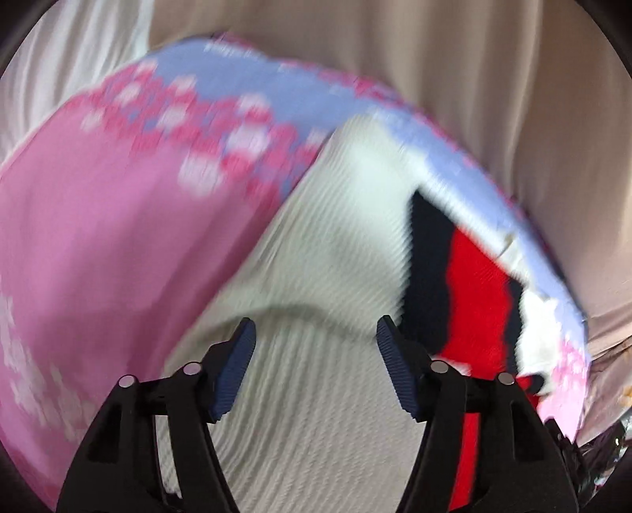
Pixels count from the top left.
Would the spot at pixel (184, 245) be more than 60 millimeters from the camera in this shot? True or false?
True
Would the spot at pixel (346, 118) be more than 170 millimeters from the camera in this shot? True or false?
True
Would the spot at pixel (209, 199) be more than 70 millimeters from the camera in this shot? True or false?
True
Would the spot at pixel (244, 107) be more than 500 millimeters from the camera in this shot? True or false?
False
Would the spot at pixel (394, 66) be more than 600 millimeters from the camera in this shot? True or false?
False
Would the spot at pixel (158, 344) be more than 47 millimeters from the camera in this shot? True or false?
True
